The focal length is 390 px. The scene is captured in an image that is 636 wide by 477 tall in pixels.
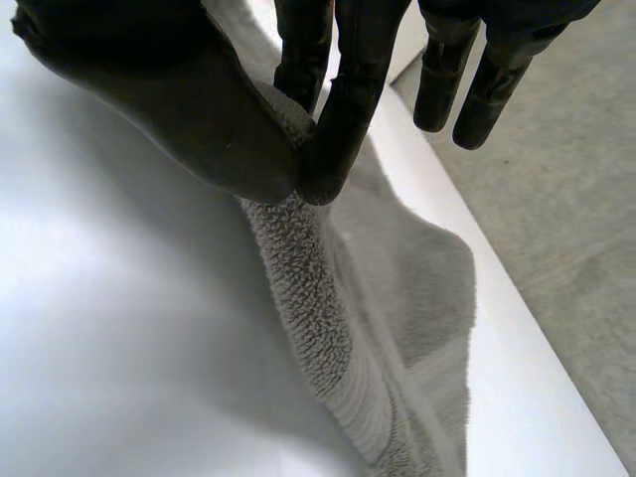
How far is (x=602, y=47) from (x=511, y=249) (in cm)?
35.4

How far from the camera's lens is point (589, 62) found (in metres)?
0.64

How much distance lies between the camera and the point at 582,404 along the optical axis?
1.789ft

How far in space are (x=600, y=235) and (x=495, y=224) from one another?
0.530 ft

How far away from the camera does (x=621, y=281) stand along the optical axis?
55.2 cm

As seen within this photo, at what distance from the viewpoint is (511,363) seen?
47.2 cm

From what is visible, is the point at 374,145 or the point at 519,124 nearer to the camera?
the point at 374,145

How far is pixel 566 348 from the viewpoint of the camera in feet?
1.92

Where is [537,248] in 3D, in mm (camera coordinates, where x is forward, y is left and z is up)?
(643, -368, -23)

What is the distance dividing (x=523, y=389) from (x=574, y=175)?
367 millimetres

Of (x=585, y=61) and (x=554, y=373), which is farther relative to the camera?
(x=585, y=61)

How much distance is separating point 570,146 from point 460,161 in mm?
194

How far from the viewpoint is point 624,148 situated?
0.58 m

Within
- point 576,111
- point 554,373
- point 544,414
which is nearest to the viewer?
point 544,414

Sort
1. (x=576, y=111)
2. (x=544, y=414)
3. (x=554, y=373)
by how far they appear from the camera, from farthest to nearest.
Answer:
(x=576, y=111)
(x=554, y=373)
(x=544, y=414)

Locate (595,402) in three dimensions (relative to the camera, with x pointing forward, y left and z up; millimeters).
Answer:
(547, -397, -237)

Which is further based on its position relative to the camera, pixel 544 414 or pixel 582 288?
pixel 582 288

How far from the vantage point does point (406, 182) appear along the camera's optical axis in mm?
592

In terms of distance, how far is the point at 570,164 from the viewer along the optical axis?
0.63 metres

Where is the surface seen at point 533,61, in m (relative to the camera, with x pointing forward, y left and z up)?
(0.705, -0.398, 0.317)

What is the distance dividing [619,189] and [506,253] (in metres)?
0.19

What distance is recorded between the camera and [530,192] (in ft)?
2.19

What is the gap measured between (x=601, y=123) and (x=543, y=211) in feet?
0.51
